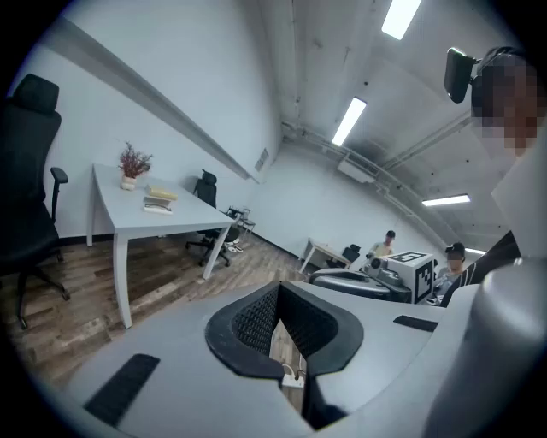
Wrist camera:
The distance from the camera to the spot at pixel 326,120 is 234.8 centimetres.
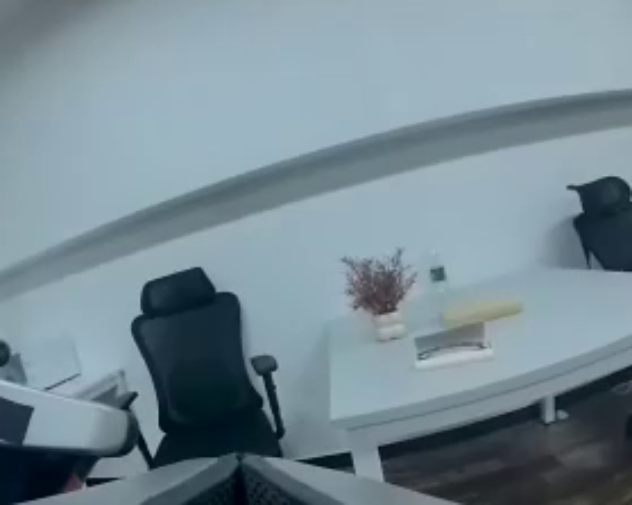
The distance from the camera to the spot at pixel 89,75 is 150.9 centimetres.
